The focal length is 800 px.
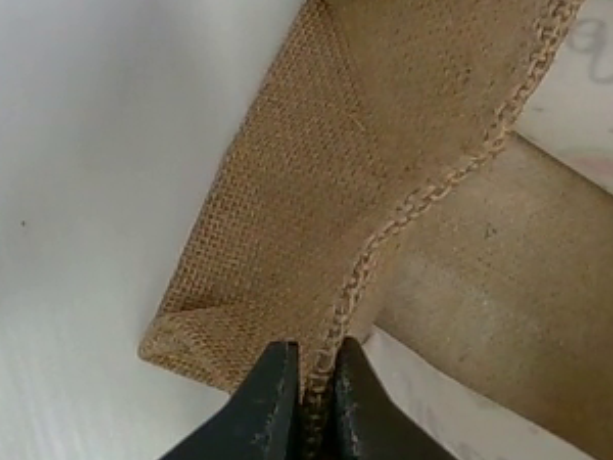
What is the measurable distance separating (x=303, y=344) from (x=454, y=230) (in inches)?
5.88

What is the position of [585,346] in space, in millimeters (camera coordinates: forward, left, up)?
(299, -105, -44)

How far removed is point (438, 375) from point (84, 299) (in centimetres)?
11.3

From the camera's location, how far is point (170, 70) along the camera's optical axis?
0.814 feet

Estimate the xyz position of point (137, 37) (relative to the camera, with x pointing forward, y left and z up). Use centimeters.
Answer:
(24.4, 5.1, 5.8)

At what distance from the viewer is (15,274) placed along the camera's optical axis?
229mm

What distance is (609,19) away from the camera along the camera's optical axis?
18.6 cm

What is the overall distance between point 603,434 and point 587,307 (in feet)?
0.16

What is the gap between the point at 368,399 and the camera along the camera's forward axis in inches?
4.29

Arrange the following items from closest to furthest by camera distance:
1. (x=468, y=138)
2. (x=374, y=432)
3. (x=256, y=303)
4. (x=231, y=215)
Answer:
(x=374, y=432) < (x=468, y=138) < (x=256, y=303) < (x=231, y=215)

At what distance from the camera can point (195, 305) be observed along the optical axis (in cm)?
24.0

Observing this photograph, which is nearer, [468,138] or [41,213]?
[468,138]

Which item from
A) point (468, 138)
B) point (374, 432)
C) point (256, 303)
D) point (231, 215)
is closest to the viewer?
point (374, 432)

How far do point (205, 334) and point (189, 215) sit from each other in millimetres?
41

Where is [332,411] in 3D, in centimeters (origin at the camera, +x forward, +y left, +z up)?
(11.6, -0.4, -2.7)

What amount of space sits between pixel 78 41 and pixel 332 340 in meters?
0.15

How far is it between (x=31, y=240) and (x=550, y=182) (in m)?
0.18

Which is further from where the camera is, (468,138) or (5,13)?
(5,13)

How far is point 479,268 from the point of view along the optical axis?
280mm

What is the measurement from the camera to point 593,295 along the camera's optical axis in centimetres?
29.9

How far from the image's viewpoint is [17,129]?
9.07 inches

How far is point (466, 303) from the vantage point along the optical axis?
27.8 cm

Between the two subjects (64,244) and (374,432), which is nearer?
(374,432)
